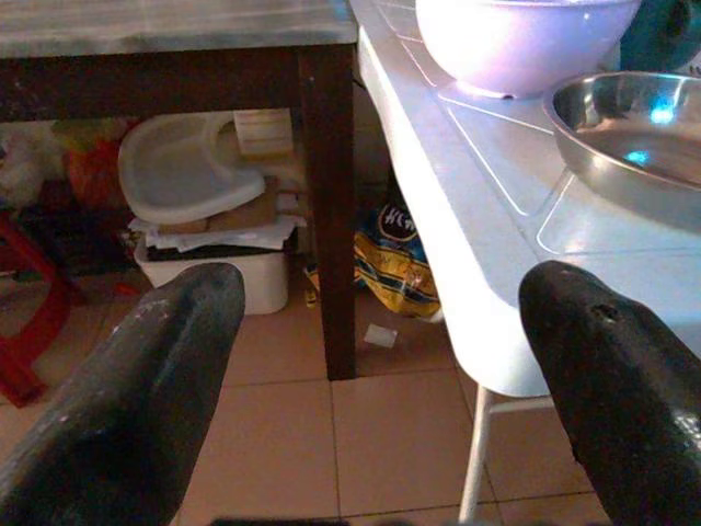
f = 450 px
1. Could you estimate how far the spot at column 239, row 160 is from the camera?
1.012 metres.
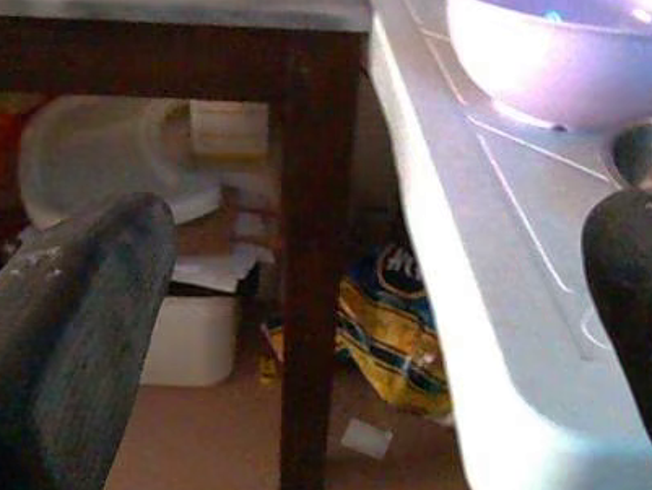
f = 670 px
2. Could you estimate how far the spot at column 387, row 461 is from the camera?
0.978 metres.
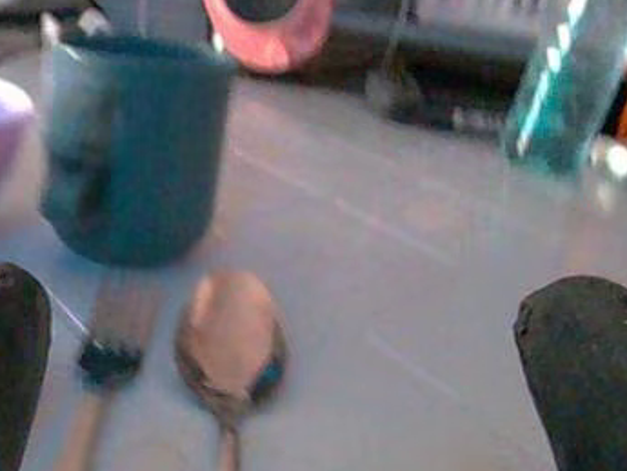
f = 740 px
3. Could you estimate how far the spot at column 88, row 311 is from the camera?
0.258 metres.
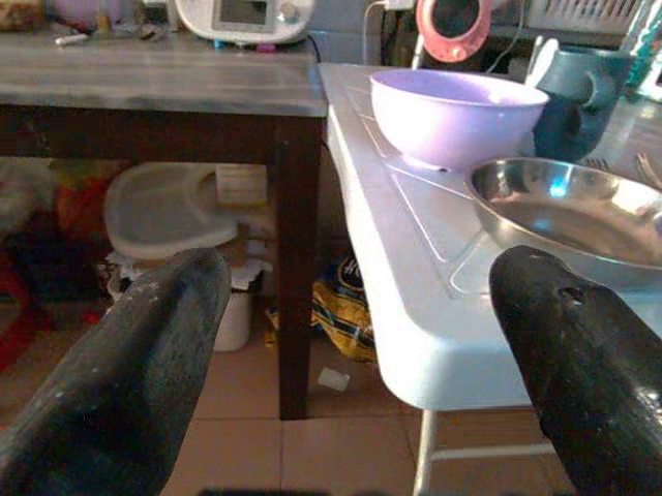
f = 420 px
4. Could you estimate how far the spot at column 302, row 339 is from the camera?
0.778 metres.
